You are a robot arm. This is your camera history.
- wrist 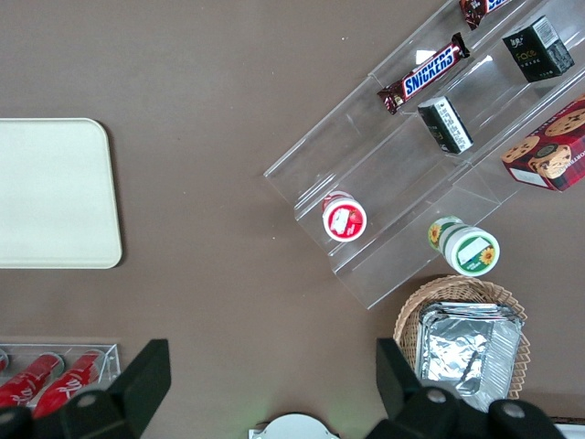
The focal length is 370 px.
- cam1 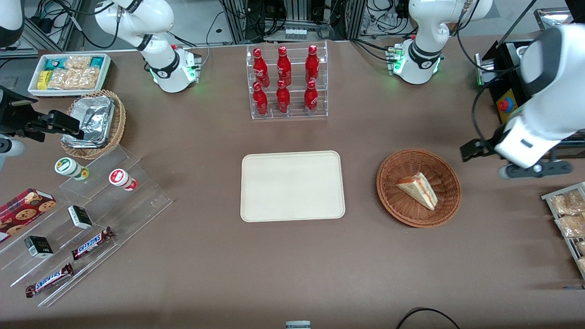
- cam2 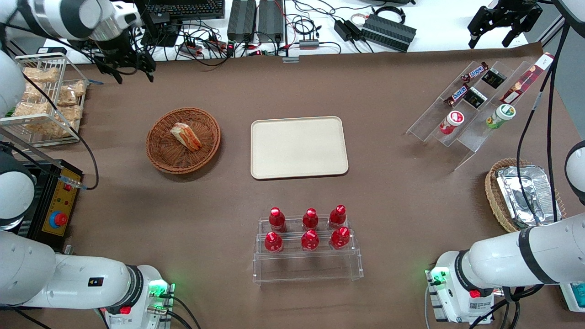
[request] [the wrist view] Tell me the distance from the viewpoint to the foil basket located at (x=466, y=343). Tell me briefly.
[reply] Roughly 57.9 cm.
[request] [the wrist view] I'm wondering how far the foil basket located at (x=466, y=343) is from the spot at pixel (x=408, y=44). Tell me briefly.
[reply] Somewhere around 46.9 cm.
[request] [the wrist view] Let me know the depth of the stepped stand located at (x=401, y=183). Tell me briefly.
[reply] The camera is 59.1 cm from the stepped stand located at (x=401, y=183).
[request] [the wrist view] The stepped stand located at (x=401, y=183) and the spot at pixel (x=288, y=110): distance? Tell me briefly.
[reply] roughly 21.6 cm
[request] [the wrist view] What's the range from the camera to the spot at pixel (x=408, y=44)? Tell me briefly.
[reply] 53.5 cm from the camera.
